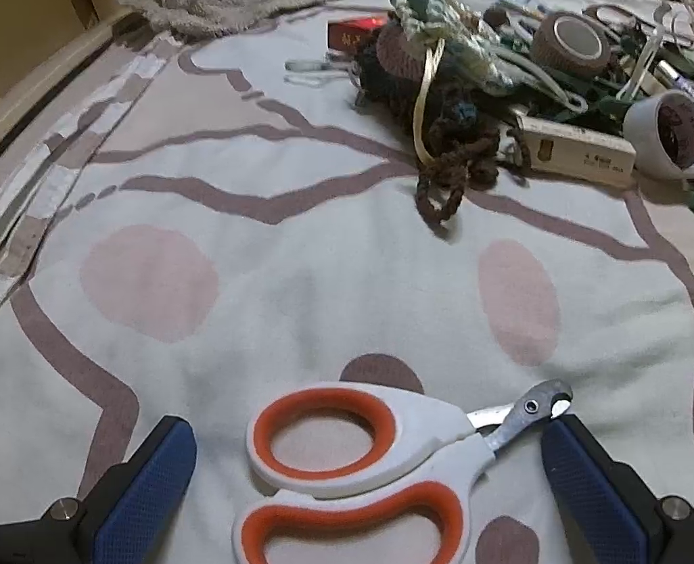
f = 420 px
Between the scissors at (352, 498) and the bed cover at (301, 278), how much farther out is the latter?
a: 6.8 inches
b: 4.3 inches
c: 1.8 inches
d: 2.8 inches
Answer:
c
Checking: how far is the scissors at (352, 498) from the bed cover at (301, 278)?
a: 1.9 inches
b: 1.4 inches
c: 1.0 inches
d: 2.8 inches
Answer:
d
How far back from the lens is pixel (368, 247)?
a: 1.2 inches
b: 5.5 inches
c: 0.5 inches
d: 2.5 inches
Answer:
b
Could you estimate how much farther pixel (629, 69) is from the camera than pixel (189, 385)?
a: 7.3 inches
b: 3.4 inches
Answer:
b
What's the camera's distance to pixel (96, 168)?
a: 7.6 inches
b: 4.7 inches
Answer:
a
